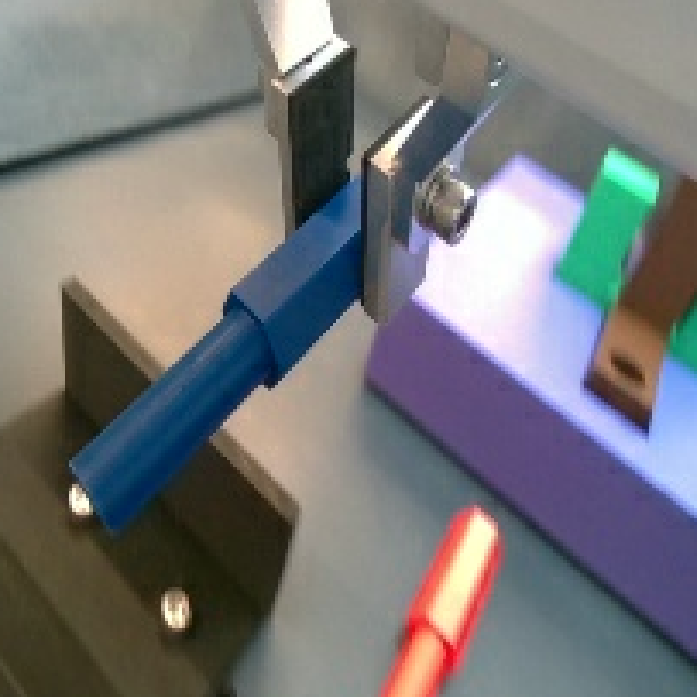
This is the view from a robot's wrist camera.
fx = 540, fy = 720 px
line length the red peg seen at 424,650 to the spot at pixel 214,149: 333 millimeters
point-to-point distance the spot at pixel 204,314–the spot at pixel 84,334: 96 millimeters
distance the spot at pixel 437,221 to the spot at pixel 420,159: 11 millimeters
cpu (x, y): not in frame
single blue peg position in the image: 221,375
